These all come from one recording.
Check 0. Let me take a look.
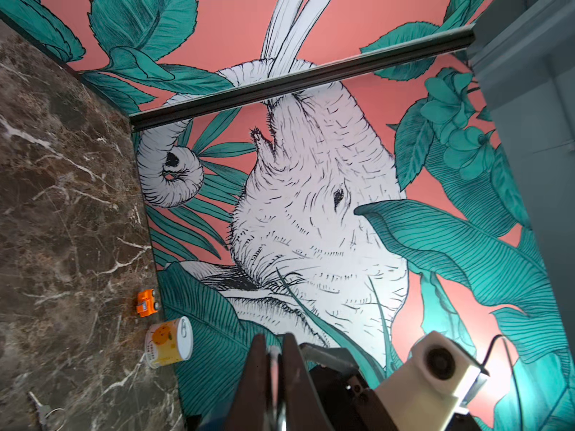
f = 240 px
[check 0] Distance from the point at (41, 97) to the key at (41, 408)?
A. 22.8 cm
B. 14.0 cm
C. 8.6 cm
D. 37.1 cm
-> D. 37.1 cm
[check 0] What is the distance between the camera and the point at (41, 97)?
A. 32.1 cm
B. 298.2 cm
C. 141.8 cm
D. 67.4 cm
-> A. 32.1 cm
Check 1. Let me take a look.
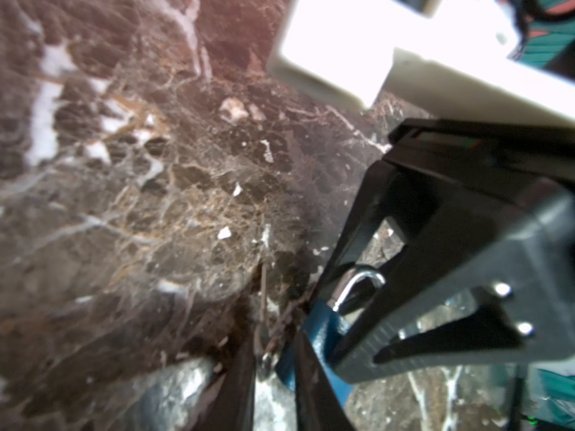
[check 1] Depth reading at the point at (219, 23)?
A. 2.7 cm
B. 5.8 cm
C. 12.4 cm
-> C. 12.4 cm
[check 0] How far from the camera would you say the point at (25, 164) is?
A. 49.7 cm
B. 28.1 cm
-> B. 28.1 cm
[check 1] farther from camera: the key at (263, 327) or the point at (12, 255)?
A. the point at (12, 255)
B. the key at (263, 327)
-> B. the key at (263, 327)
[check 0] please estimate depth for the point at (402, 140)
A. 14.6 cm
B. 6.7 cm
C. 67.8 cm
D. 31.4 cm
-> C. 67.8 cm
